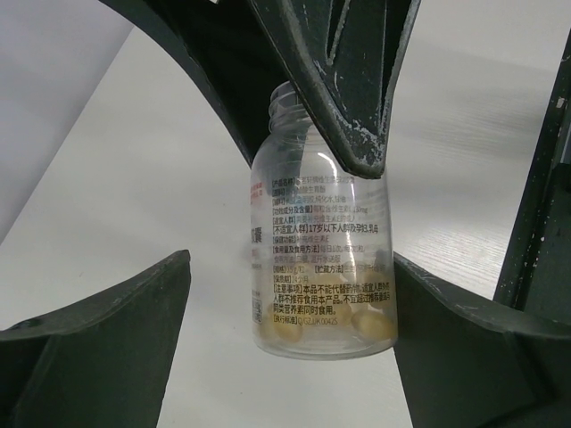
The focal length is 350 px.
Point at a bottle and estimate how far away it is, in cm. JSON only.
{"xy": [324, 299], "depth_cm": 10.1}
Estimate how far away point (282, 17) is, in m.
0.096
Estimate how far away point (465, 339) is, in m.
0.074
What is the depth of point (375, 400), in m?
0.379
